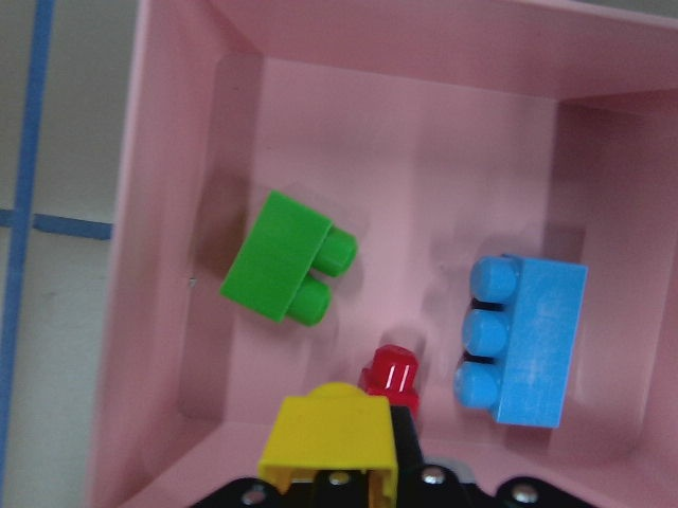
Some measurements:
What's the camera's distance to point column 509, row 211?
around 305 mm
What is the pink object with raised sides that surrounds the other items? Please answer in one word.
Bin
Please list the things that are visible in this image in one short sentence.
A pink bin, four toy blocks coloured green, blue, red and yellow, part of a black gripper, and a pale surface marked with blue lines are visible.
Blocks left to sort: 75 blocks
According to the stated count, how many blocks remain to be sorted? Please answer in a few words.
75 blocks
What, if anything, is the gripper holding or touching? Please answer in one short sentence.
The gripper appears to be holding a yellow toy block.
